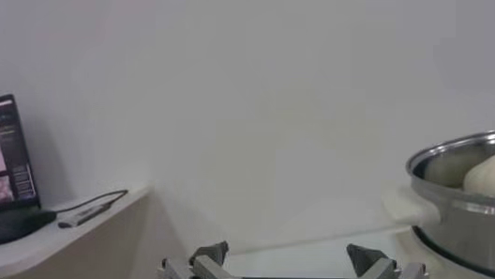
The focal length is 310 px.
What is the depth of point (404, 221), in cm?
30.6
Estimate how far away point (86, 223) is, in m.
0.506
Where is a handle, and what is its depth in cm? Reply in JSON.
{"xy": [412, 210], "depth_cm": 30.9}
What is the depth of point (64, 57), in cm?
67.6
